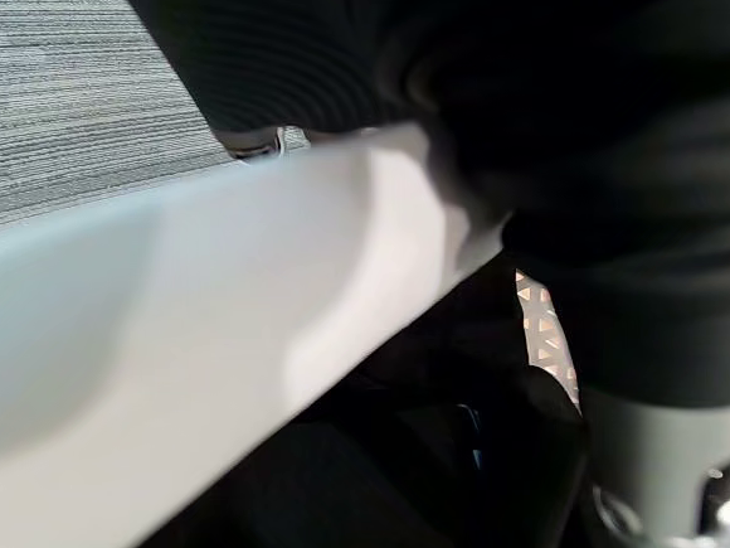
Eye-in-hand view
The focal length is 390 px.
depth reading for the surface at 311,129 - 88 mm.
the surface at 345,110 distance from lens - 82 mm.
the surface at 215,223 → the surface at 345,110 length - 35 mm.
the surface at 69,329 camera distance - 61 mm.
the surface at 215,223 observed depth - 70 mm.
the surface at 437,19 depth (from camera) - 59 mm.
